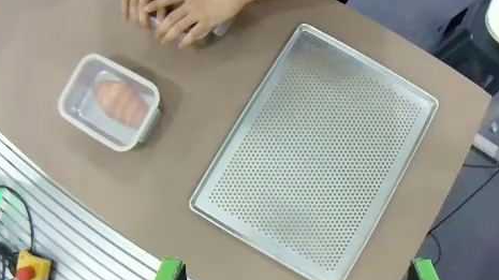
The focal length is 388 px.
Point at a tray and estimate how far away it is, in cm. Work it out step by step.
Position in the image: (315, 152)
Edges: (261, 251), (373, 60)
Span in the image = √((373 - 261)² + (251 - 60)²) = 221 px
True span ≈ 40.9 cm
Distance from the camera = focal length · true span / span in the image = 388 · 40.9 / 221 = 71.8 cm
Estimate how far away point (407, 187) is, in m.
0.690
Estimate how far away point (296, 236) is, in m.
0.675
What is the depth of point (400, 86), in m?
0.711
